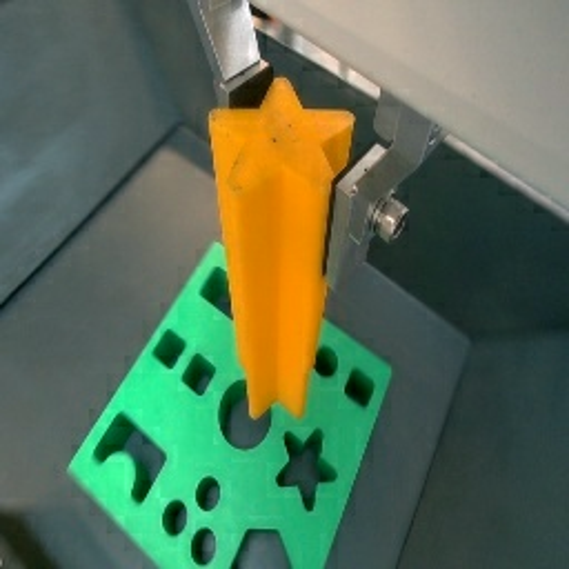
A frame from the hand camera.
Question: what is distance of the spot at (96, 25) to the camera
[1] 48.8 cm
[2] 93.0 cm
Answer: [1] 48.8 cm

Question: From where this photo was taken, how far away is the spot at (447, 367)?
[1] 87.2 cm
[2] 383.0 cm
[3] 182.8 cm
[4] 41.6 cm
Answer: [4] 41.6 cm

Question: Which sits closer to the camera, the spot at (65, 121) or the spot at (92, 532), in this frame?
[1] the spot at (65, 121)
[2] the spot at (92, 532)
Answer: [2] the spot at (92, 532)

Question: Can you tell me whether the spot at (183, 492) or the spot at (14, 116) is closer to the camera?
[1] the spot at (14, 116)
[2] the spot at (183, 492)
Answer: [2] the spot at (183, 492)

Question: Need depth of the spot at (150, 281) from the camera.
[1] 45.1 cm
[2] 4.4 cm
[3] 9.6 cm
[4] 20.8 cm
Answer: [1] 45.1 cm

Question: In three-dimensional space, how far apart are the spot at (96, 25) and the spot at (65, 121)?
[1] 8.2 cm
[2] 5.8 cm
[3] 16.4 cm
[4] 11.6 cm
Answer: [4] 11.6 cm

Question: Measure the spot at (14, 116) to the spot at (92, 532), straight line.
[1] 83.5 cm
[2] 8.3 cm
[3] 38.6 cm
[4] 17.9 cm
Answer: [3] 38.6 cm

